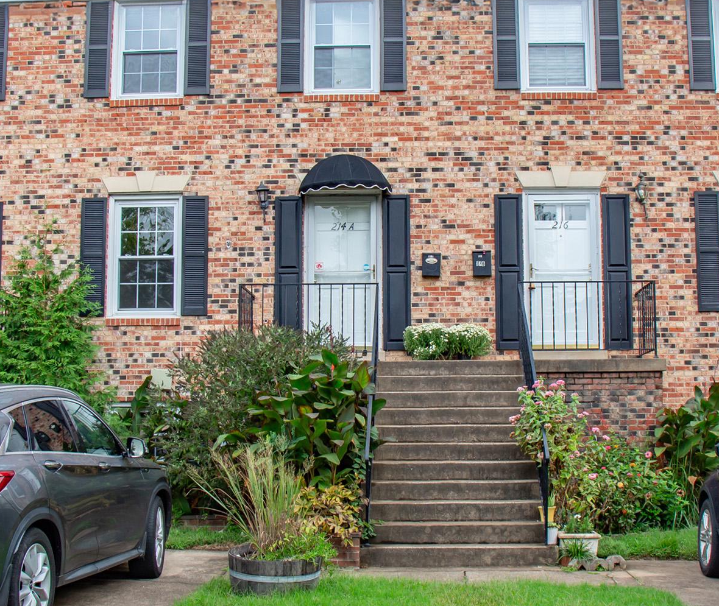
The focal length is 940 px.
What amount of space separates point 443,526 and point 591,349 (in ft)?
14.1

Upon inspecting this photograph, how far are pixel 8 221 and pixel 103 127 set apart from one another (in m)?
1.75

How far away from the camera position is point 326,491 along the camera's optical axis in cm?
819

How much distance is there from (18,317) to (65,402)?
17.9 ft

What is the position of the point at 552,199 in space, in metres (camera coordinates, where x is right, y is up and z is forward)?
(2.48, 1.34, 12.18)

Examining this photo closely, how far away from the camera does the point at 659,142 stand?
1216cm

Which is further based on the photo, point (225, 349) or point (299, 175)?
point (299, 175)

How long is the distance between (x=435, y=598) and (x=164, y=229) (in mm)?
7200

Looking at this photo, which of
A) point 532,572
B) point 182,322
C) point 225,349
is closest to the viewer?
point 532,572

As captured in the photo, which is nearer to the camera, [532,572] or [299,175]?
[532,572]

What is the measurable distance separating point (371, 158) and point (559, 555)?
5.85 meters

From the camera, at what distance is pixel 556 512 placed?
8527 millimetres

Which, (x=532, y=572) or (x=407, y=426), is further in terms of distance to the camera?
(x=407, y=426)

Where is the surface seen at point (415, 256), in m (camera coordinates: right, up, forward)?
(0.71, 0.59, 11.97)

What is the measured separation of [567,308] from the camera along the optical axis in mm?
12119

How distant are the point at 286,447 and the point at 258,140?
17.3 feet

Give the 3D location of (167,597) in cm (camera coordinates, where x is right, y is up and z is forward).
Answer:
(-135, -207, 667)

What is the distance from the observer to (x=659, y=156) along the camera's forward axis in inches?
478

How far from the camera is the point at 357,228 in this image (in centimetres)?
1225

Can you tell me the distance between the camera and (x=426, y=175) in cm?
1207

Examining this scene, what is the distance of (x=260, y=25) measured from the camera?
12326 millimetres

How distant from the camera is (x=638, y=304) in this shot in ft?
38.9

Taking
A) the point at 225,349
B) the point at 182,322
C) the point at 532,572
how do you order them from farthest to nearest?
the point at 182,322 → the point at 225,349 → the point at 532,572
